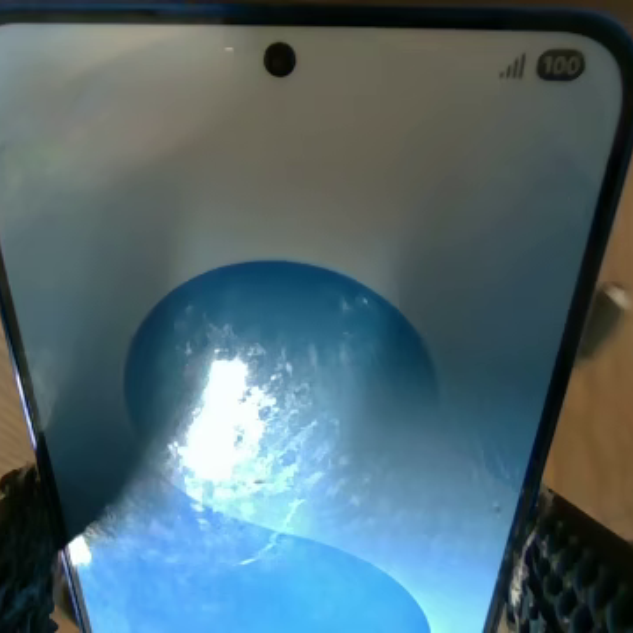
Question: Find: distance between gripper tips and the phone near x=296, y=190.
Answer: 5.5 cm

